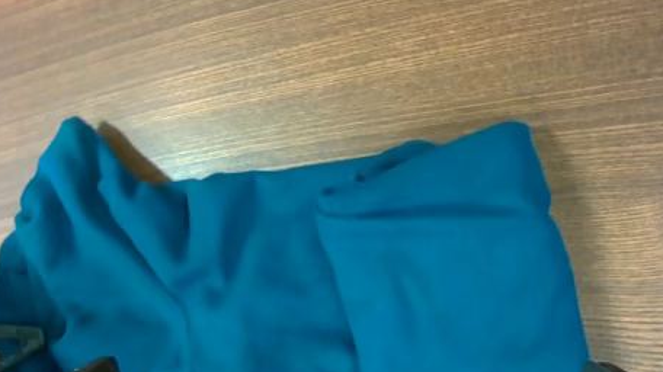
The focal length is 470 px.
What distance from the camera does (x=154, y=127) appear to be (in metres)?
0.40

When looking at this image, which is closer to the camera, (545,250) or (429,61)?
(545,250)

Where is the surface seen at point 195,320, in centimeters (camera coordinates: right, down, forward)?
(-9.4, 9.3, 32.8)

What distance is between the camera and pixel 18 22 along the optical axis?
483mm

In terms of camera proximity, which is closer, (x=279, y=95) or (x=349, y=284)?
(x=349, y=284)

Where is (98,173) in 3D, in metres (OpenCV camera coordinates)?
(-0.181, -0.009, 0.379)

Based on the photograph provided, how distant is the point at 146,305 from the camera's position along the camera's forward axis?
0.35 meters

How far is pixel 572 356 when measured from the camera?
22.9 centimetres

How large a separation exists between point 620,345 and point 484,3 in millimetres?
230

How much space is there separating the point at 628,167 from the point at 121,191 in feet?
1.14

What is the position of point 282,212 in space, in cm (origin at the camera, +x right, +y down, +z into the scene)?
(-3.3, 1.9, 32.7)

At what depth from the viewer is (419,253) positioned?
26.0 centimetres

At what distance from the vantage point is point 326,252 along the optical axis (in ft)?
1.02

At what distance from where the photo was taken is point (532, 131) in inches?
11.42

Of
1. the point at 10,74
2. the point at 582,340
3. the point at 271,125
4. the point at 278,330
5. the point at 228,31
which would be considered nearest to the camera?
the point at 582,340

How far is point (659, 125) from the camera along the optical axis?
0.27 m

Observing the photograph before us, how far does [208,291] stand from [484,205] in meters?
0.20

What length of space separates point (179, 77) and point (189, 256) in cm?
15.3

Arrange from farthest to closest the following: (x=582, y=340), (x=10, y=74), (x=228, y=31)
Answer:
1. (x=10, y=74)
2. (x=228, y=31)
3. (x=582, y=340)

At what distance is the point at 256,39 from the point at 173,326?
0.737 feet

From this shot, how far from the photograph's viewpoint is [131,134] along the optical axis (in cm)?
40.6

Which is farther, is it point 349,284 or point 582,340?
point 349,284

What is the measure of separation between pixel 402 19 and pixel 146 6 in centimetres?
23.2
